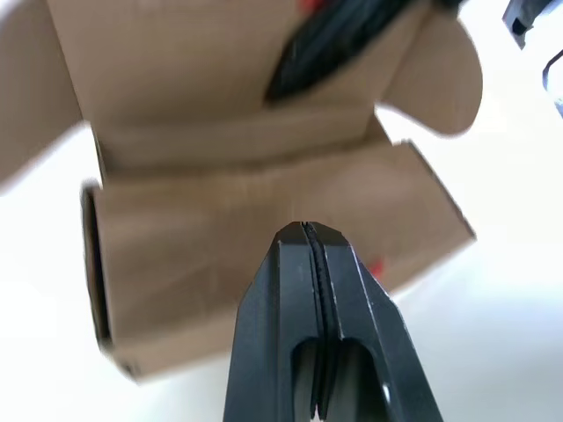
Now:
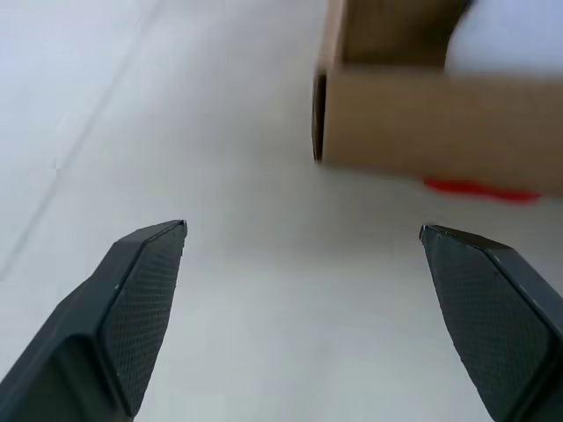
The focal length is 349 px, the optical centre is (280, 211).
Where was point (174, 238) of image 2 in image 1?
on the gripper
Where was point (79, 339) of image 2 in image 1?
on the gripper
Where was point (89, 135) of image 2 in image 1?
out of view
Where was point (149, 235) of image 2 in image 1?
on the gripper
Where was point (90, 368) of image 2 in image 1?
on the gripper
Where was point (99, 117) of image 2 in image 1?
out of view
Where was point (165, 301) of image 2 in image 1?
on the gripper
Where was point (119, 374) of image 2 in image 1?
on the gripper
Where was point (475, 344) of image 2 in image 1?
on the gripper
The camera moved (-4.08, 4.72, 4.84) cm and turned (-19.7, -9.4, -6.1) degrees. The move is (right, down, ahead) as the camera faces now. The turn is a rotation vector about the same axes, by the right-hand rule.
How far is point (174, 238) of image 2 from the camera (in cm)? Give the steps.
In image 1: it moves with the camera, so can't triangulate
Depth by eye ≈ 9.2 cm
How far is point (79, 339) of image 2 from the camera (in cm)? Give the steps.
In image 1: it moves with the camera, so can't triangulate
Depth by eye ≈ 5.5 cm
